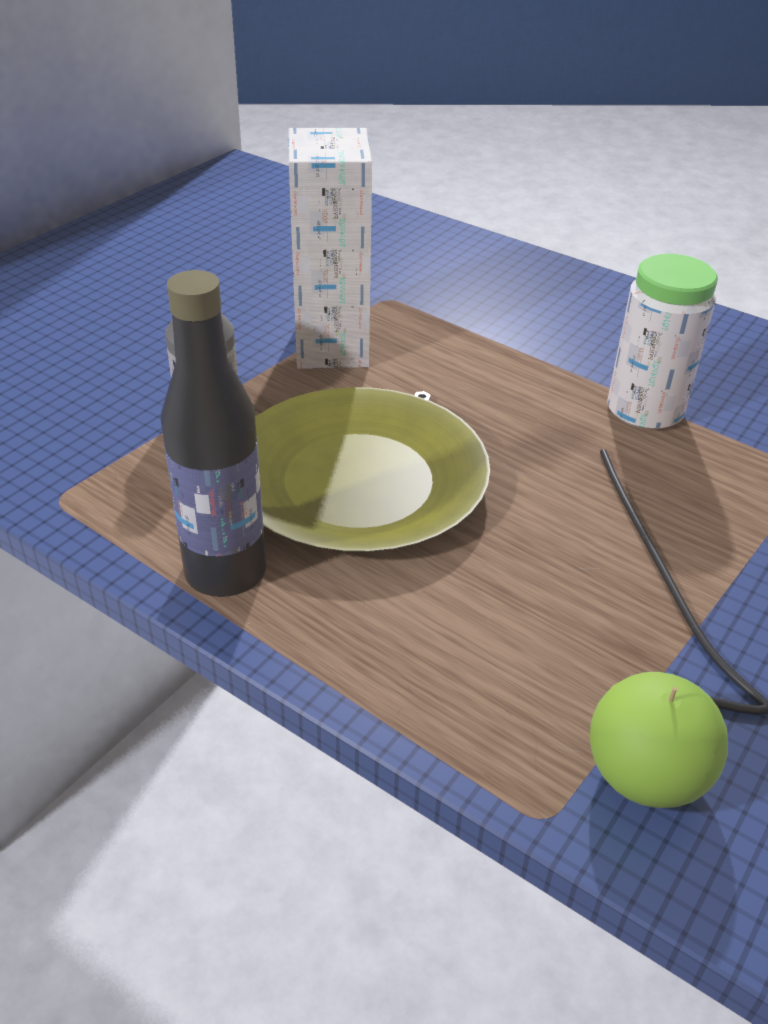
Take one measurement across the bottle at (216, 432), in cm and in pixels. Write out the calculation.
Actual span ~ 5.8 cm
Edge pixels: (163, 437), (255, 429)
Apparent span = sqrt((255 - 163)**2 + (437 - 429)**2) = 92 px
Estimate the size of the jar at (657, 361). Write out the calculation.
Actual span ~ 14.7 cm
Edge pixels: (643, 428), (681, 255)
Apparent span = sqrt((681 - 643)**2 + (428 - 255)**2) = 177 px
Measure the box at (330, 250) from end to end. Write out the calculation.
Actual span ~ 20.8 cm
Edge pixels: (330, 128), (330, 367)
Apparent span = 367 - 128 = 239 px
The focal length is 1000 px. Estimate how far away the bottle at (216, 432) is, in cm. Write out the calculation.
Distance from the camera = focal length * actual span / apparent span = 1000 * 5.8 / 92 = 63.0 cm
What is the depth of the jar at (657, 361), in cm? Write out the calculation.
Distance from the camera = focal length * actual span / apparent span = 1000 * 14.7 / 177 = 83.1 cm
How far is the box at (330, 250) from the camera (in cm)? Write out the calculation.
Distance from the camera = focal length * actual span / apparent span = 1000 * 20.8 / 239 = 87.0 cm
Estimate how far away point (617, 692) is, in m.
0.574
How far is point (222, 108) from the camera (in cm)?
128.2
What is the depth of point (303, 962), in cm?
140.2
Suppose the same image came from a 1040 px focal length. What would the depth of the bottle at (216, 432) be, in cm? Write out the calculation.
Distance from the camera = focal length * actual span / apparent span = 1040 * 5.8 / 92 = 65.6 cm
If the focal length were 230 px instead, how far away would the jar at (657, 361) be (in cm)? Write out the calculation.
Distance from the camera = focal length * actual span / apparent span = 230 * 14.7 / 177 = 19.1 cm
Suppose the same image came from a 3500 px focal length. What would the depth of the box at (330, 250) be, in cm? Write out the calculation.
Distance from the camera = focal length * actual span / apparent span = 3500 * 20.8 / 239 = 304.6 cm
